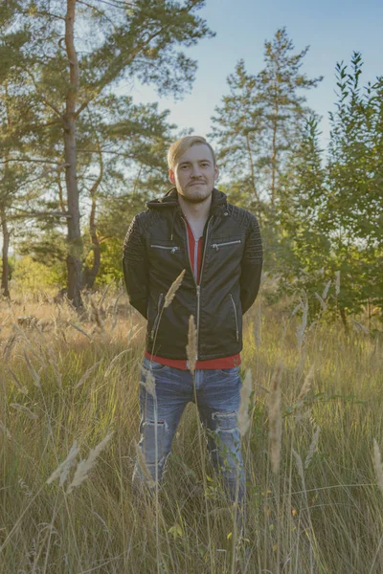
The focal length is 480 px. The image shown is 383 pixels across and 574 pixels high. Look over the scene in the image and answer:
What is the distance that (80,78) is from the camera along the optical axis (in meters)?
11.8

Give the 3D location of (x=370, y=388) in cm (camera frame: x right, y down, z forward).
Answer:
(118, 67, 315)

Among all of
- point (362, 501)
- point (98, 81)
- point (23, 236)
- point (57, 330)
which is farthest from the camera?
point (23, 236)

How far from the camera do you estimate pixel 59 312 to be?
444cm

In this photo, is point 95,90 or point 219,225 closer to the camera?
point 219,225

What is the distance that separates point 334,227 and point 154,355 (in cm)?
453

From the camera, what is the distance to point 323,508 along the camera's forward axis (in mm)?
2066

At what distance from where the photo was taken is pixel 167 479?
2320mm

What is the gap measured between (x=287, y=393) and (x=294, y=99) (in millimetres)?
19576

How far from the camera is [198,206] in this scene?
2279 millimetres

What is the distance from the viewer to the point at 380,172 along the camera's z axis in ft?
18.7

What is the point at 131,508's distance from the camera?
1966 mm

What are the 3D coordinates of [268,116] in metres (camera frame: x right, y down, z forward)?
(3.25, -7.22, 20.14)

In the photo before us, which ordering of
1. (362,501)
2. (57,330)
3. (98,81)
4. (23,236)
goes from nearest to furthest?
(362,501) < (57,330) < (98,81) < (23,236)

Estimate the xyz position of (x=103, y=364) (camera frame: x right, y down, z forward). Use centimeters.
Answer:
(-71, 63, 388)

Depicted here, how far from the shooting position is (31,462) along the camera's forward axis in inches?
86.7

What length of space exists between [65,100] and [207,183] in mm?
12082

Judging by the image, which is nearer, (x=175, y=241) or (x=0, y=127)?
(x=175, y=241)

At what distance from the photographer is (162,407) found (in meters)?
2.14

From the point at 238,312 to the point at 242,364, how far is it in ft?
5.39

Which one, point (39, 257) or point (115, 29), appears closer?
point (115, 29)

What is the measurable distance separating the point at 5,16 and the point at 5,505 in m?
11.3

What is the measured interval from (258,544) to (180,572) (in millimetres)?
435
